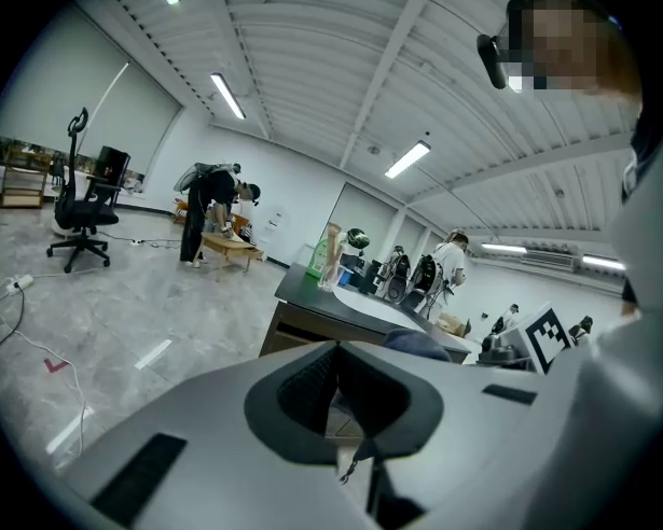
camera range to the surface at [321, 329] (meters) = 0.38
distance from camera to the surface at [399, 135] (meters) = 1.97
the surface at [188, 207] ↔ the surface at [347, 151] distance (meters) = 2.75
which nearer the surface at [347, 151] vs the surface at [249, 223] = surface at [347, 151]
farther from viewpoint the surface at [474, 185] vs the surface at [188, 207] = surface at [474, 185]
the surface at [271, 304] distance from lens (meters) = 1.83
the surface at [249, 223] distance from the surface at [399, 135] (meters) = 3.42
